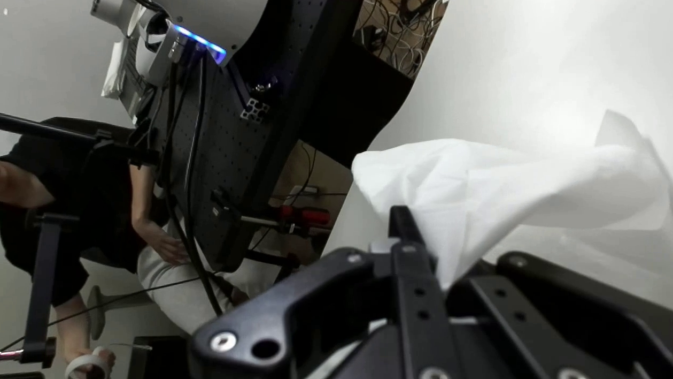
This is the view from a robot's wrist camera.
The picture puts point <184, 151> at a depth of 0.712m.
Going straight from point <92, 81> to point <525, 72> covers 1.569m.
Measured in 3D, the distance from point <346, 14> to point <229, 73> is 0.233m.
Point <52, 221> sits 0.700m from the camera.
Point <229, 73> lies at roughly 0.621m from the camera.
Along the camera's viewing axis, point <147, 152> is 0.819m out.
